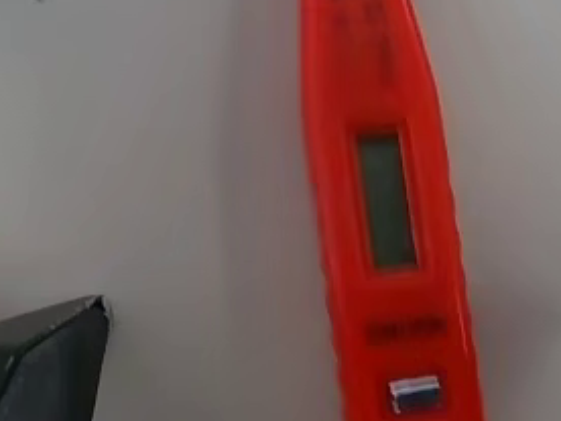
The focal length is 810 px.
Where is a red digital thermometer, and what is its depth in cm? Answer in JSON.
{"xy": [379, 200], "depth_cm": 9.6}
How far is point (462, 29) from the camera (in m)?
0.108
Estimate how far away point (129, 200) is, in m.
0.105
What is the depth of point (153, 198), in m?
0.105
